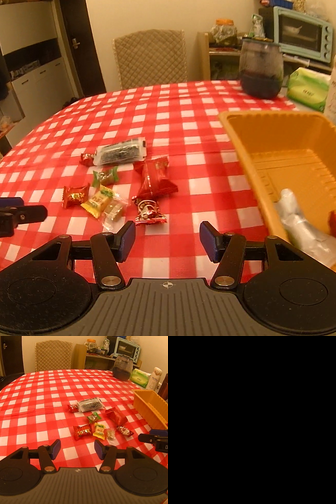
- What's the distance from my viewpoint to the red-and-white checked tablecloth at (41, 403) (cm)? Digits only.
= 28.3
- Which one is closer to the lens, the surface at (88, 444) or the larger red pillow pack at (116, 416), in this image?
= surface at (88, 444)
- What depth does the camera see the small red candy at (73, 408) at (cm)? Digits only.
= 26.3
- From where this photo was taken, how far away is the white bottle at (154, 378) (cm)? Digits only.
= 43.1
